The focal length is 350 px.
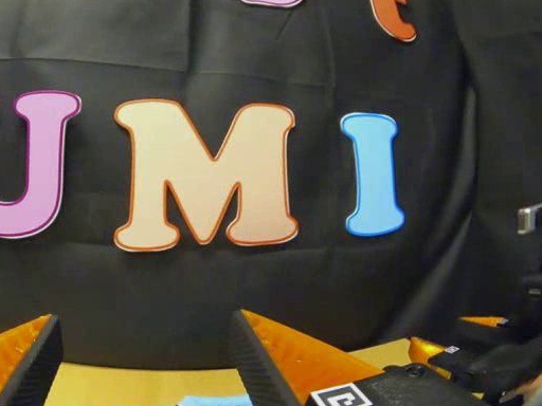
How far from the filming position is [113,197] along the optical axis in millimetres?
534

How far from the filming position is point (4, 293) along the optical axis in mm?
467

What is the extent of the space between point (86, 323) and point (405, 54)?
993 millimetres

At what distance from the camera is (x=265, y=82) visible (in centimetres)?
63.5

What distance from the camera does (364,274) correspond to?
706 mm

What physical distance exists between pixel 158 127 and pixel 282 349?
524mm

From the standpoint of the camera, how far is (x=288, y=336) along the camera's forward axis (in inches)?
5.21

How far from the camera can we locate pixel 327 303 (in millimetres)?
688

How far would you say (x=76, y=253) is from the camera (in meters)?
0.514

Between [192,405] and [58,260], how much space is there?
1.269ft

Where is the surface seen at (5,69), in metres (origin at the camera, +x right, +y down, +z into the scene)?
(-0.487, -0.294, 0.449)

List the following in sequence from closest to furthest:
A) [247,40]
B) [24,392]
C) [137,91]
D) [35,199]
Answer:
[24,392] < [35,199] < [137,91] < [247,40]

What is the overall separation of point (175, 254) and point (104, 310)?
182mm

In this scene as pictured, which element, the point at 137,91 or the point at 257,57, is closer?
the point at 137,91

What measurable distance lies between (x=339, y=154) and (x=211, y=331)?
461mm

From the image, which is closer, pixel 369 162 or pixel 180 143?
pixel 180 143

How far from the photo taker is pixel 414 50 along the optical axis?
75.9 cm

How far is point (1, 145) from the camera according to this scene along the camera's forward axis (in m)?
0.456

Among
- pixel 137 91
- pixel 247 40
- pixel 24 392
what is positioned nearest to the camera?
pixel 24 392

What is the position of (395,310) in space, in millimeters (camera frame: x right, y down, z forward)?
(330, 296, 771)

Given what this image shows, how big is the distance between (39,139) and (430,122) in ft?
2.791

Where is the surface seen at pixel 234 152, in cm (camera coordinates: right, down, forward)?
(-6.4, -10.2, 60.1)

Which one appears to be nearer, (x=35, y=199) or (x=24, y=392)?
(x=24, y=392)
